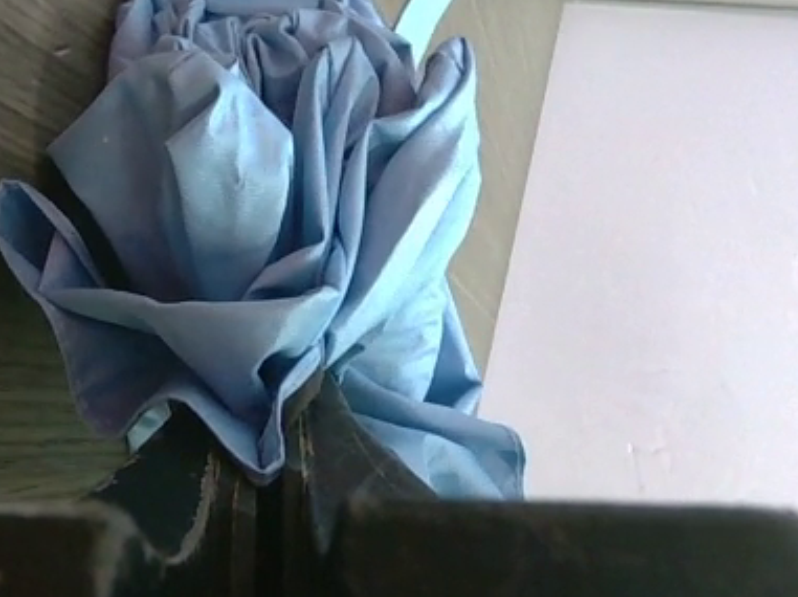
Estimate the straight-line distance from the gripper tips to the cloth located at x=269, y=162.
Approximately 51 mm.

